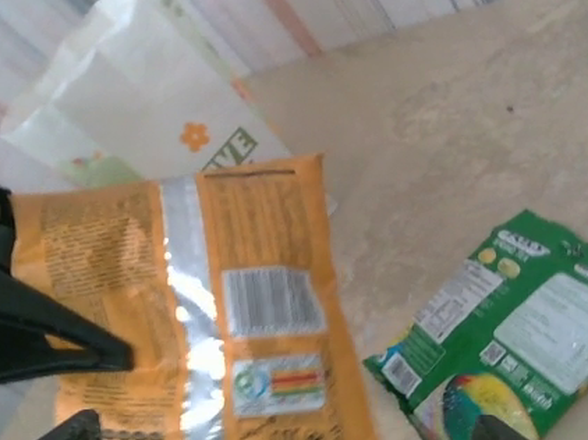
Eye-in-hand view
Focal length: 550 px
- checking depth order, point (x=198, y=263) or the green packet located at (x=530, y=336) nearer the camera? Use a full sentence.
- For point (x=198, y=263) versus the green packet located at (x=530, y=336), closer to the camera is point (x=198, y=263).
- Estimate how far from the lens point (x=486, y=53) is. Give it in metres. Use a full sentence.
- The depth of point (x=486, y=53) is 0.560 metres.
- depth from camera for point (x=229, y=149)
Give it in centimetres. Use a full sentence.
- The distance from the camera to point (x=229, y=149) is 48.5 centimetres.
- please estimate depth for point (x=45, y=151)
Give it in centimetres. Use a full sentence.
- Point (x=45, y=151) is at a depth of 44.6 centimetres.
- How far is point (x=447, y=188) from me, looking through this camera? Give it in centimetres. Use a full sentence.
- From the viewpoint of this photo, point (x=447, y=188) is 48.2 centimetres away.
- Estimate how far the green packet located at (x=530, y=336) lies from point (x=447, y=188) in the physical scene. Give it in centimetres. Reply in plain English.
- Straight-line distance, point (x=447, y=188) to the green packet located at (x=530, y=336): 18.6 centimetres.
